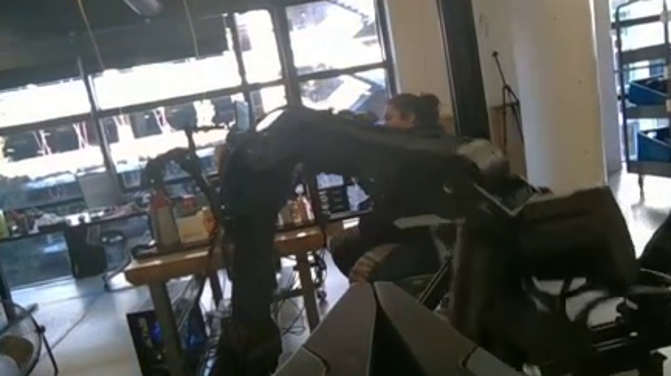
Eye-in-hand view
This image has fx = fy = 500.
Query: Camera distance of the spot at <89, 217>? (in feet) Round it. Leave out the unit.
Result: 15
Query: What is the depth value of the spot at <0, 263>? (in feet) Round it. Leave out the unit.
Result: 14
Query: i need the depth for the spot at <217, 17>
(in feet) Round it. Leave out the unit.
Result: 15
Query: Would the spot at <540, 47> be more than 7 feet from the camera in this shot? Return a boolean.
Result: true
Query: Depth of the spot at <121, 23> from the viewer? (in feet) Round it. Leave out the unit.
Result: 15
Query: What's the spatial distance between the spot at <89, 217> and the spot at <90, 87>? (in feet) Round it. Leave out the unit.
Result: 4
